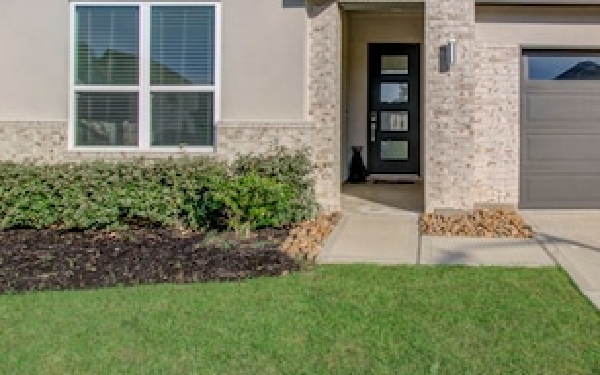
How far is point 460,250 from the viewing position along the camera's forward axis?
20.2 ft

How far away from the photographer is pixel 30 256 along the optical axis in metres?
6.48

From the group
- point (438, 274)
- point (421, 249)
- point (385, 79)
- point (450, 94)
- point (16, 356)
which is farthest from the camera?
point (385, 79)

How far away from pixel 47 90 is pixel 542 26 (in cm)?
738

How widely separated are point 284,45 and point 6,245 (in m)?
3.90

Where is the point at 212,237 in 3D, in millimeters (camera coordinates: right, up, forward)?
(-972, -545, 6994)

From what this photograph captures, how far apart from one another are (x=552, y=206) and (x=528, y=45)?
8.61 ft

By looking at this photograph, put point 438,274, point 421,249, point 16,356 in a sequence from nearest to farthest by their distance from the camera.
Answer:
point 16,356 < point 438,274 < point 421,249

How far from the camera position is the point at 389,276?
5.34m

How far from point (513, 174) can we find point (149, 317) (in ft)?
19.2

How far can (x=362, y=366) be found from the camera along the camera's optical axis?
363cm

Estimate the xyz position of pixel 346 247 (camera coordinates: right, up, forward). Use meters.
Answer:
(0.59, -0.66, 6.46)

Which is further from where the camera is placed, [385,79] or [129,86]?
[385,79]

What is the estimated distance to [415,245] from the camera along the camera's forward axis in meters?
6.45

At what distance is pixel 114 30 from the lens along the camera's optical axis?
799 cm

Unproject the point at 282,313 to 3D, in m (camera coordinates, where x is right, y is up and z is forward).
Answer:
(-0.09, -0.97, 4.60)

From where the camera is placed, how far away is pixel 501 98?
815 cm

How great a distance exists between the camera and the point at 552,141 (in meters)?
8.12

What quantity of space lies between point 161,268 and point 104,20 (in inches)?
157

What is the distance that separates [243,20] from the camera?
7550mm

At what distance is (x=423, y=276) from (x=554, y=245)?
2.07 meters

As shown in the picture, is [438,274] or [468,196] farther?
[468,196]
